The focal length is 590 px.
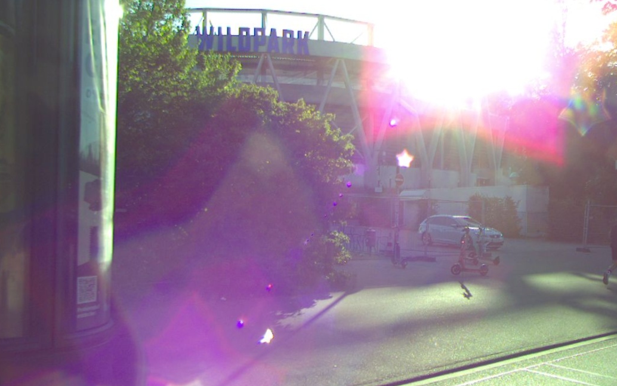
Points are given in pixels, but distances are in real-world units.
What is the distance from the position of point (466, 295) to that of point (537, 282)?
10.8 ft

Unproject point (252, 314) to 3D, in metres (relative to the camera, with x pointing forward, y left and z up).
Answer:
(8.70, 0.83, -1.73)

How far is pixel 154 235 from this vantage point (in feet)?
34.9

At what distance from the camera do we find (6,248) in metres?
4.32

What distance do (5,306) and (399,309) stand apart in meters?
6.14

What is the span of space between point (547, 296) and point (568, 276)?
4.46 metres

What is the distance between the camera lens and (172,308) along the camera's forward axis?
912 centimetres

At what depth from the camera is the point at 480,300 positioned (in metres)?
10.4

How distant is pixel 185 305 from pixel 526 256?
14840mm

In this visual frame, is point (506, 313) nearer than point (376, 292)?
Yes

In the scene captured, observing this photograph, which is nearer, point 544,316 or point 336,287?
point 544,316

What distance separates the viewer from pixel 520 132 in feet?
169

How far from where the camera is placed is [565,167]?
45.1m

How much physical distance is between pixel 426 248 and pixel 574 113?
26.7 metres

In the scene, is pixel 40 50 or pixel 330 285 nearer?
pixel 40 50

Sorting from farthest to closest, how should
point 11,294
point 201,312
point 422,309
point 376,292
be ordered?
point 376,292
point 422,309
point 201,312
point 11,294

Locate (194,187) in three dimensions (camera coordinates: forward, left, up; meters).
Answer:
(10.95, 2.09, 0.09)

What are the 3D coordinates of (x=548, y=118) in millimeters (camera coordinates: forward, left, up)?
(49469, -20011, 5987)

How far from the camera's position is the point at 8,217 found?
4326 mm

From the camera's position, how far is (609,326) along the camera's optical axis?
27.2ft

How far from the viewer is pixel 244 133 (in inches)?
417

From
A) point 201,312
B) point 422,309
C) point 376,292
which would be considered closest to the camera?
point 201,312

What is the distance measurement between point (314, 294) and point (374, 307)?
4.95ft
